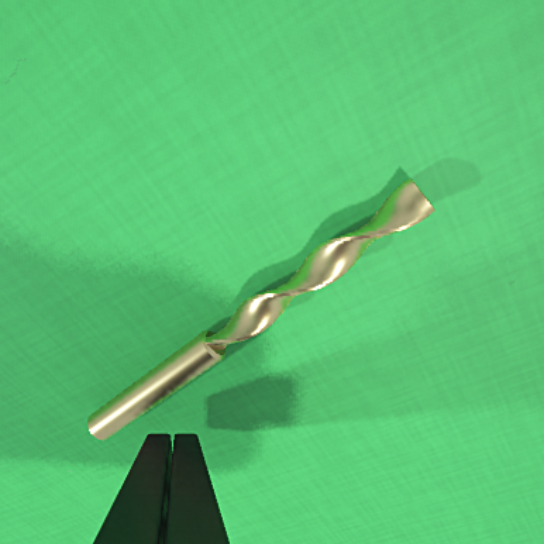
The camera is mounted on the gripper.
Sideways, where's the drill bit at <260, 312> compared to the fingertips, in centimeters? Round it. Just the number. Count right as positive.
2

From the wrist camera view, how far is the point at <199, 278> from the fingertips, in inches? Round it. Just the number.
2

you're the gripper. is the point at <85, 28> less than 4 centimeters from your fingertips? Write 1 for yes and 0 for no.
0

